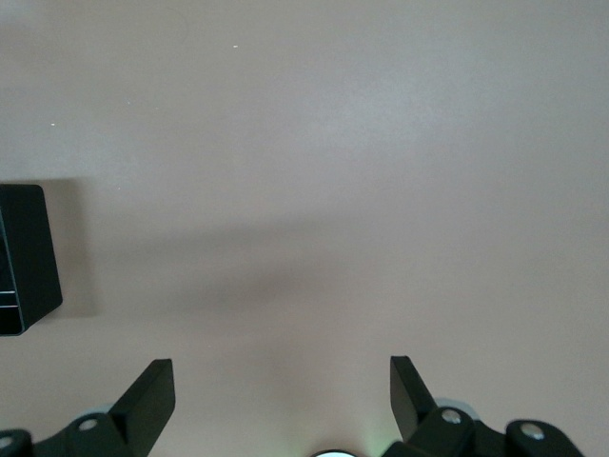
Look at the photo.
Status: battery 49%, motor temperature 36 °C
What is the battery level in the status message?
The battery level is 49%.
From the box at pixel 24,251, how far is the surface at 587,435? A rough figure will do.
102 centimeters
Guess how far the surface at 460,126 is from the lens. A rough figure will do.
58 centimeters
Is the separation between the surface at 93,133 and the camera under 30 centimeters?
no
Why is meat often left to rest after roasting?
Resting lets the juices settle back through the meat, so less runs out when it is carved.
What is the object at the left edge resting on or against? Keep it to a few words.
A plain pale surface
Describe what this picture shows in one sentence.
Two black gripper fingers reach in from the bottom of the view over a plain, pale, slightly shiny surface, with a black box-like object partly visible at the left edge.
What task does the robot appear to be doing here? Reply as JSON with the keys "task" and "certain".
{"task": "unclear; the gripper is open above a pale surface and holds nothing visible", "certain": false}
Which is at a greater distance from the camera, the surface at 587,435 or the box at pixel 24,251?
the surface at 587,435
